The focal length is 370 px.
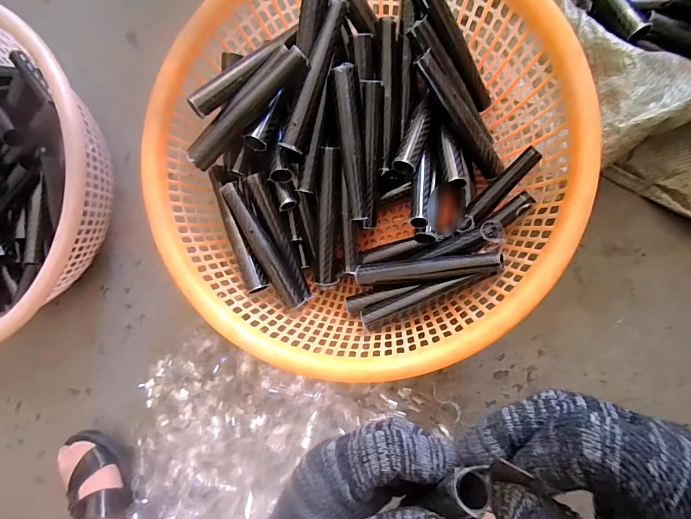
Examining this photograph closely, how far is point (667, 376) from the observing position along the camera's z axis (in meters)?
0.404

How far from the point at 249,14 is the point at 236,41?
0.098 feet

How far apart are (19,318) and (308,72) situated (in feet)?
1.292

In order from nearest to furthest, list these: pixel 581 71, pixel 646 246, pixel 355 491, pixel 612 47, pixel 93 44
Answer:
1. pixel 355 491
2. pixel 581 71
3. pixel 612 47
4. pixel 646 246
5. pixel 93 44

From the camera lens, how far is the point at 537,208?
1.151 feet

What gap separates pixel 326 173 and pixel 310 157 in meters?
0.024

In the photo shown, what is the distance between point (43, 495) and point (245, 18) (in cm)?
68.9

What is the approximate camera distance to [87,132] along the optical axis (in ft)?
1.408

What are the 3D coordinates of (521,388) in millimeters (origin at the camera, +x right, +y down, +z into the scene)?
(206, 150, 430)

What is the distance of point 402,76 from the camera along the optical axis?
38.3 centimetres

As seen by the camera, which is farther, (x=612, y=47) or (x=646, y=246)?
(x=646, y=246)

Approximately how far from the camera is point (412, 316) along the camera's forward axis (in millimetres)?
401

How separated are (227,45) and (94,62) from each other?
25.9cm

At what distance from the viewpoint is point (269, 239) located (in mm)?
398

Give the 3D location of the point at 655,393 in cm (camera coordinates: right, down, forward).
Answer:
(34.2, 14.8, 40.7)

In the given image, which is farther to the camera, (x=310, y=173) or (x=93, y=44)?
(x=93, y=44)

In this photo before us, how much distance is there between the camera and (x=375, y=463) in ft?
0.599

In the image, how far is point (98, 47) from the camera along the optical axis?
50.6cm

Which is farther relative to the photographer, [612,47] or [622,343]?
[622,343]

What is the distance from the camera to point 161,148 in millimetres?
372

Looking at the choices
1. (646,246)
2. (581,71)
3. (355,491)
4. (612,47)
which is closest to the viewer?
(355,491)

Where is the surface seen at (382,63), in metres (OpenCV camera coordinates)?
(0.038, -0.199, 0.374)

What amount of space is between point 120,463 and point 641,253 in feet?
2.242
